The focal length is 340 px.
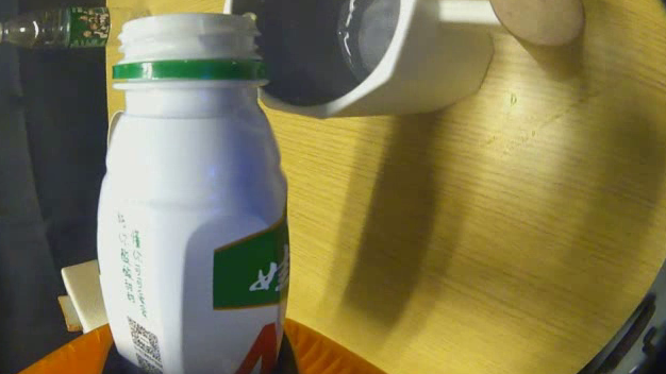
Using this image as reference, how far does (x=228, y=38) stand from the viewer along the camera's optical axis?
0.071 metres

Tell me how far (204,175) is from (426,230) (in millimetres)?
152

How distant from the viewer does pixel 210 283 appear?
0.074 metres

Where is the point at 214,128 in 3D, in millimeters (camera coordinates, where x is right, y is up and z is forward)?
(-26, 15, 71)

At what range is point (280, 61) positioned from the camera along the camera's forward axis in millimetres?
131

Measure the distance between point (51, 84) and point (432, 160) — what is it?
769 millimetres

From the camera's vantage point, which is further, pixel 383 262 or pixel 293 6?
pixel 383 262

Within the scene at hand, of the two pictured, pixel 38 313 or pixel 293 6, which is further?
pixel 38 313

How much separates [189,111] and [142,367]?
3.63 inches

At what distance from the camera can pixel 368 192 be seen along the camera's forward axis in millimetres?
214

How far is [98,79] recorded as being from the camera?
1.996ft

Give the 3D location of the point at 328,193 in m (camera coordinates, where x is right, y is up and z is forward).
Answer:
(-0.003, -0.005, 0.233)

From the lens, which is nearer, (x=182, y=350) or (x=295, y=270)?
(x=182, y=350)

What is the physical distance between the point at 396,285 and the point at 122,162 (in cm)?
18.6

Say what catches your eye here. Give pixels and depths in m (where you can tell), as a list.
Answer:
- round brown coaster [535, 3]
- wooden table [527, 216]
- small clear plastic bottle [53, 27]
- pale block [85, 292]: 0.412 m
- white faceted cup [431, 56]: 0.092 m
- white juice bottle [192, 216]: 0.068 m

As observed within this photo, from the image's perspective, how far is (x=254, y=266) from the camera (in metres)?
0.080

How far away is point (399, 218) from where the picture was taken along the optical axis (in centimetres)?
20.3

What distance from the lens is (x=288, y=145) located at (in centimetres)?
24.9
